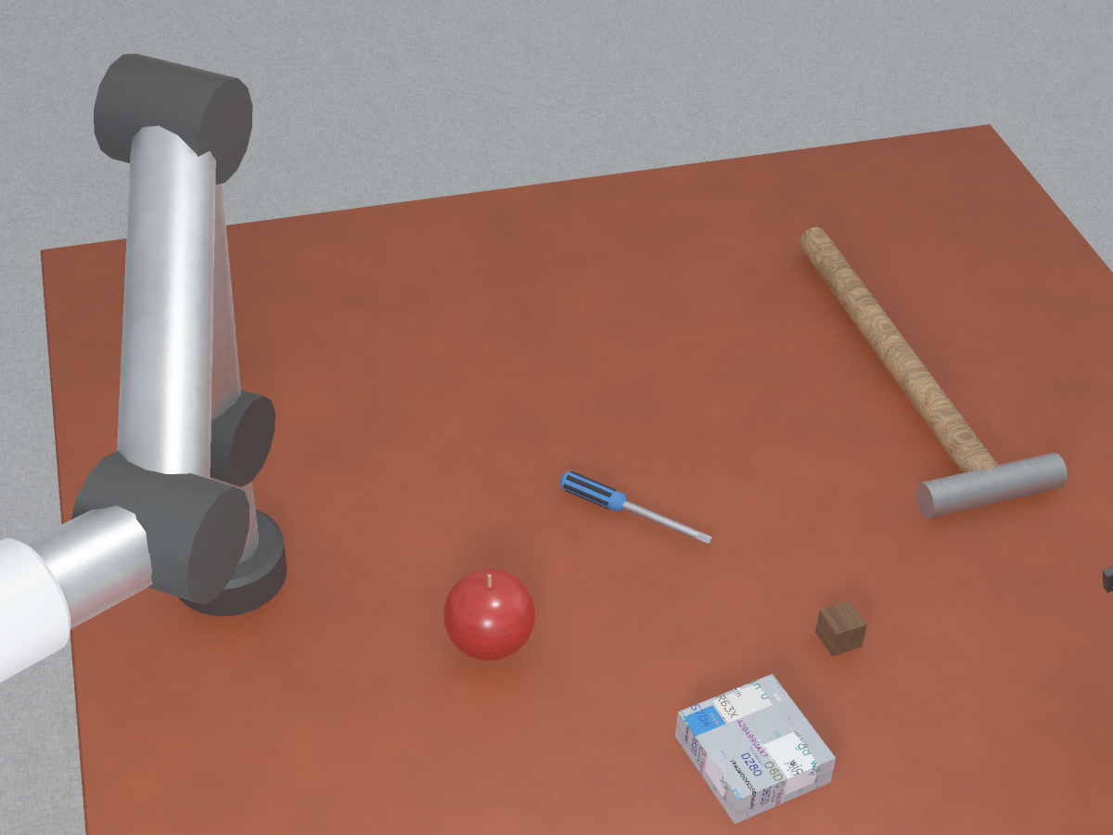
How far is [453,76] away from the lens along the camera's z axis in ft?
11.080

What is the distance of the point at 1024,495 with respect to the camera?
1.244 meters

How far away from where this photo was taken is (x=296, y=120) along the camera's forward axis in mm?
3245

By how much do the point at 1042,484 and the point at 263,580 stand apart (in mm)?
566

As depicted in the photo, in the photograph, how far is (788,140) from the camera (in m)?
3.240

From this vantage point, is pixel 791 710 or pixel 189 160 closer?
pixel 189 160

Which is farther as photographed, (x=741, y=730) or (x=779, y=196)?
(x=779, y=196)

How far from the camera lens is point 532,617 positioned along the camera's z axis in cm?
111.0

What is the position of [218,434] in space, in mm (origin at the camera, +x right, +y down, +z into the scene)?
(-209, 11, 1045)

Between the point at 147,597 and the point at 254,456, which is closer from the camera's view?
the point at 254,456

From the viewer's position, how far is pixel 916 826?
3.409 feet

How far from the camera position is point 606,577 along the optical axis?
118.3 cm

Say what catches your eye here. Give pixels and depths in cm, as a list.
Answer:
- block (840,628): 112.5 cm
- hammer (931,403): 129.4 cm

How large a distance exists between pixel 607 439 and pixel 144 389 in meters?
0.512

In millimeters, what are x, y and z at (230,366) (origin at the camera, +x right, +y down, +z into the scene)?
(-199, -31, 1034)

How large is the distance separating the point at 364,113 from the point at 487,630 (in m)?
2.319

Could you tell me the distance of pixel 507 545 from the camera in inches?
47.37
